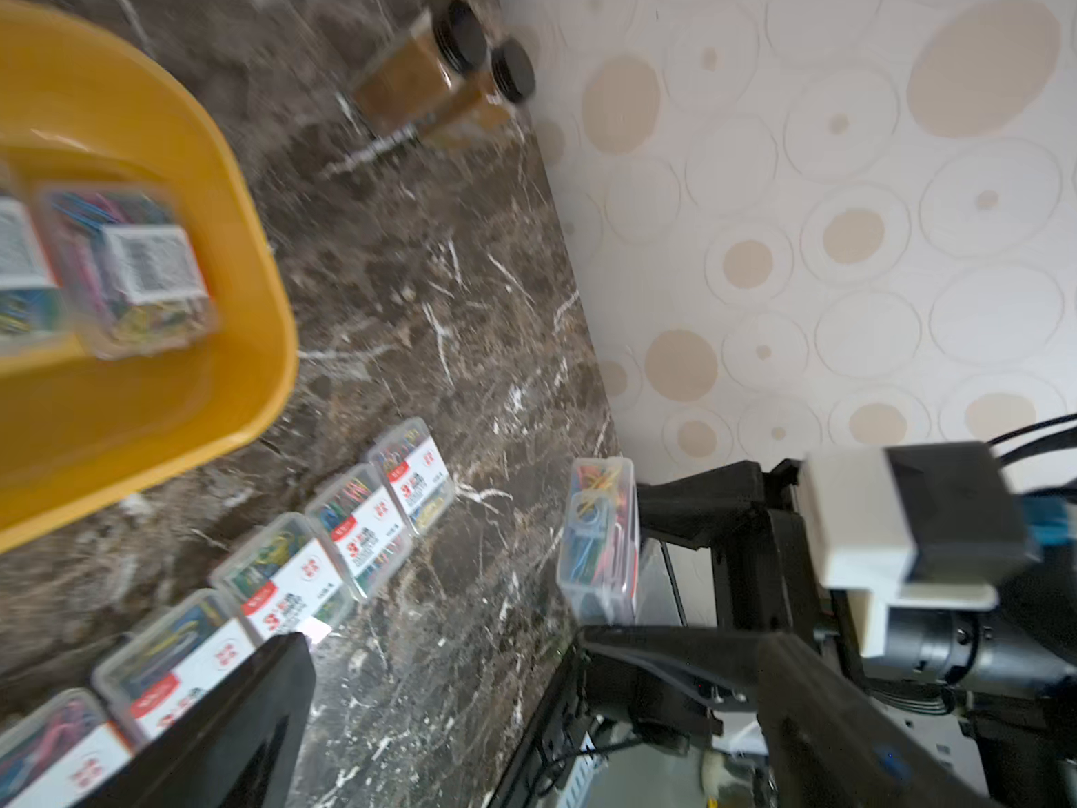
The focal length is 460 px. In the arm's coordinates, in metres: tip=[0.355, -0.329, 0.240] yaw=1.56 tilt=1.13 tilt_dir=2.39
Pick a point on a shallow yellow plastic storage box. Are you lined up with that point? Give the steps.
Shallow yellow plastic storage box: at (16, 441)
Spot straight below the gripper: (141, 585)
Error right in the image ≈ -0.054 m
Error up in the image ≈ 0.057 m
Image right, in the arm's axes = (cos(yaw), sin(yaw)) = (cos(1.56), sin(1.56)) = (0.011, 1.000)
Image up, in the arm's axes = (-sin(yaw), cos(yaw)) = (-1.000, 0.011)
Move = error right × image right + error up × image up = -0.054 × (0.011, 1.000) + 0.057 × (-1.000, 0.011) = (-0.058, -0.053) m
Target = tip + move = (0.355, -0.329) + (-0.058, -0.053) = (0.297, -0.382) m
Length of the move = √((-0.058)² + (-0.053)²) = 0.079 m
Lined up (within 0.02 m)? 0.079 ≥ 0.02, so no
